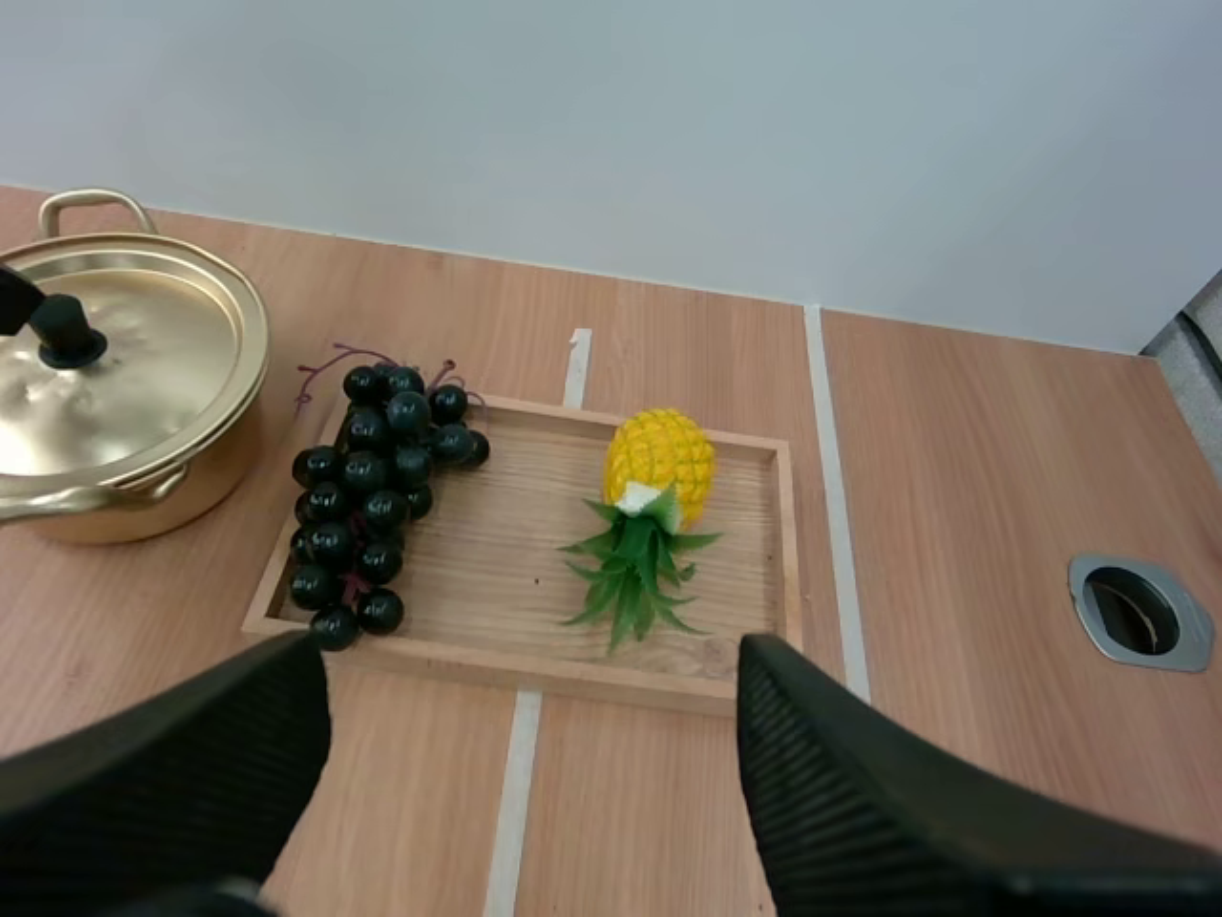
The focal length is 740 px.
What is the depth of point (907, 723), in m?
0.37
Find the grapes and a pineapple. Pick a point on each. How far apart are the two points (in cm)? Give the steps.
Grapes: at (373, 499), depth ~ 33.7 cm
Pineapple: at (659, 461), depth ~ 36.1 cm
Difference in the image plane ~ 13.3 cm
Depth difference = 36.1 - 33.7 = 2.4 cm
Straight-line distance = sqrt(difference in the image plane**2 + depth difference**2) = sqrt(13.3**2 + 2.4**2) = 13.5 cm
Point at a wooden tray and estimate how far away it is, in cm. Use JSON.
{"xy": [495, 593], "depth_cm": 37.1}
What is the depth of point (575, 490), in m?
0.41
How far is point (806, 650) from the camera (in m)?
0.38
